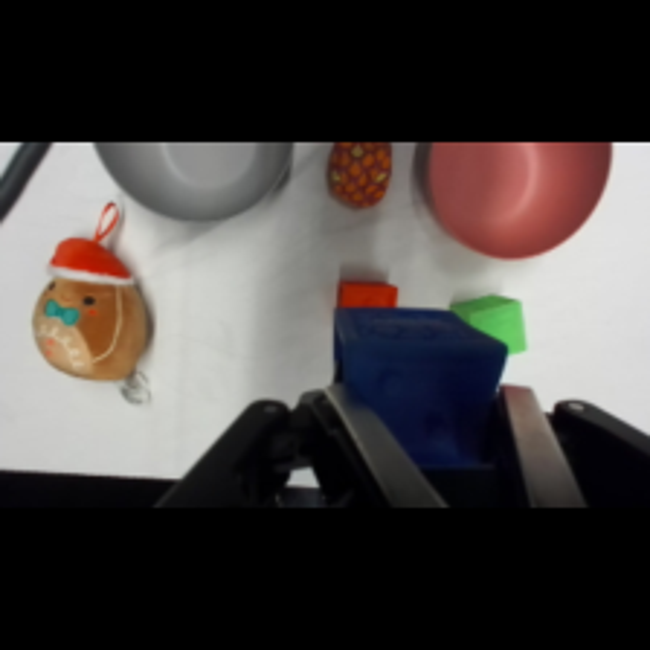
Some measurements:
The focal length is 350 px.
Operator: i need the depth for the blue cube
Robot: It's roughly 11.5 cm from the lens.
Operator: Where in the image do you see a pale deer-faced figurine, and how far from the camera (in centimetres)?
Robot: The camera can't see the pale deer-faced figurine from here.
